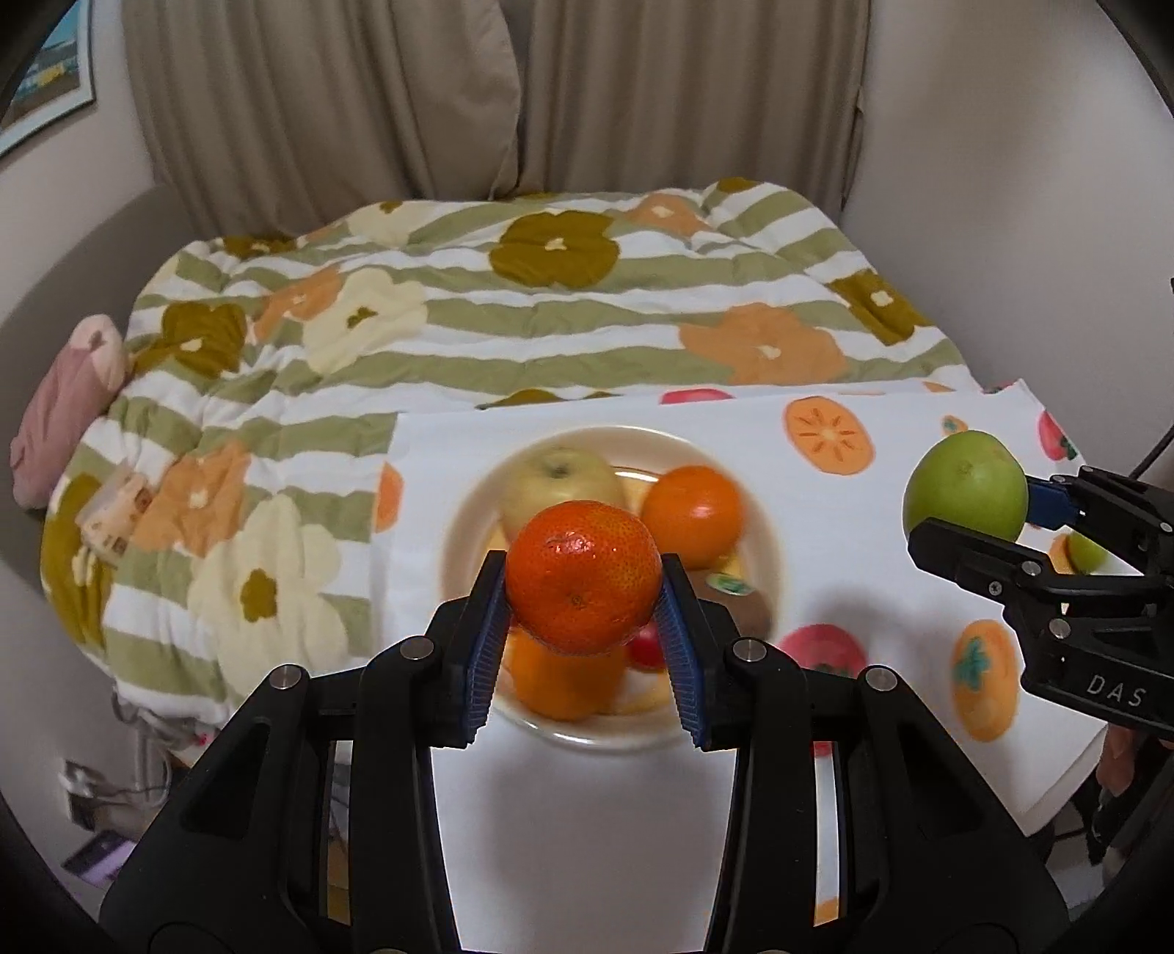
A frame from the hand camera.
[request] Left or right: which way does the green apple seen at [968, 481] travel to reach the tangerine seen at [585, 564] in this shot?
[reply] left
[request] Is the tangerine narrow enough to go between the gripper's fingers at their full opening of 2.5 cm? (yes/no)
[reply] no
